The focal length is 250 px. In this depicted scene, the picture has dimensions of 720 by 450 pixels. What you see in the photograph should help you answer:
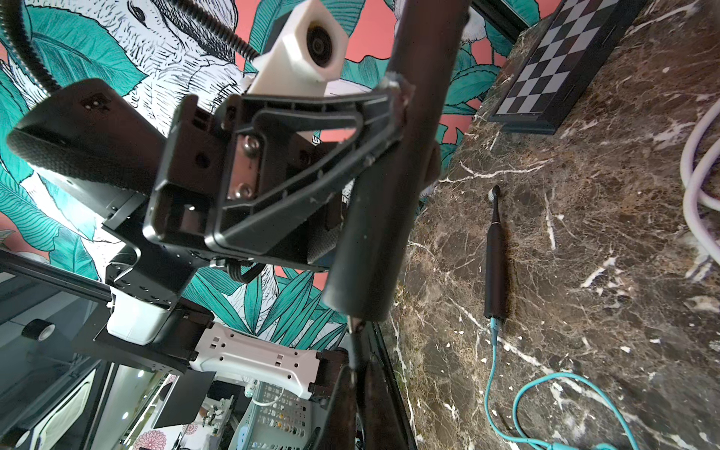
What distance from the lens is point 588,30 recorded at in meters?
0.347

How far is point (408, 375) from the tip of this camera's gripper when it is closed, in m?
0.409

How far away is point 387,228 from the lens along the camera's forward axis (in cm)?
8.3

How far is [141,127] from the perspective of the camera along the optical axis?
0.156 metres

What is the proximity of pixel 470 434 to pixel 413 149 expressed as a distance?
36.0 cm

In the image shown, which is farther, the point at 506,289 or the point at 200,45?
the point at 200,45

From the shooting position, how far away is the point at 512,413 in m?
0.275

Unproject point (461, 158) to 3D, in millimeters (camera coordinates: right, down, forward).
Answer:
(244, -157, 585)

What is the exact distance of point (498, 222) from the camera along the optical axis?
0.390m

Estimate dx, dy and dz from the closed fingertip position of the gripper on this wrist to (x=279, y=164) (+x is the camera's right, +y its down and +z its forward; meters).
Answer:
(-0.036, -0.079, 0.020)

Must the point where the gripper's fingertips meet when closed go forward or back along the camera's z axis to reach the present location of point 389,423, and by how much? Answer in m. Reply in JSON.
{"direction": "back", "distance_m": 0.029}

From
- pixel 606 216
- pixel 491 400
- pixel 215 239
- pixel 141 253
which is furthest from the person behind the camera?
pixel 491 400

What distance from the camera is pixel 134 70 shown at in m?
0.530

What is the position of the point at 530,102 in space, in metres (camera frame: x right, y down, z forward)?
(0.272, -0.188, 0.394)

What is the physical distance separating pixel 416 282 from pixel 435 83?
49.2 cm

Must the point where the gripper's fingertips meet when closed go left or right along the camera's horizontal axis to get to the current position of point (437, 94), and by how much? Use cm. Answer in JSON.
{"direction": "right", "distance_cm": 2.7}

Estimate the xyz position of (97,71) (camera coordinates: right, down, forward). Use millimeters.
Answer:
(-538, -310, 523)

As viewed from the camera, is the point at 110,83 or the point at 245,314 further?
the point at 245,314

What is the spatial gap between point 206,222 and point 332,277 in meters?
0.063

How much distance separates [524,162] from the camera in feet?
1.332

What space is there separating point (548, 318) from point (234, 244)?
33.1cm

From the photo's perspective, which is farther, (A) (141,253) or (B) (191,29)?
(B) (191,29)

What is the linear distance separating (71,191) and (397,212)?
0.199m

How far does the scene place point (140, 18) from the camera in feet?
1.662

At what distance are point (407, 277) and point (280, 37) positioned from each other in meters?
0.511

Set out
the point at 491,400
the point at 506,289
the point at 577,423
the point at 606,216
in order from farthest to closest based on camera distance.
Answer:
the point at 506,289
the point at 491,400
the point at 606,216
the point at 577,423

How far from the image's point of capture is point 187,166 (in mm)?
105
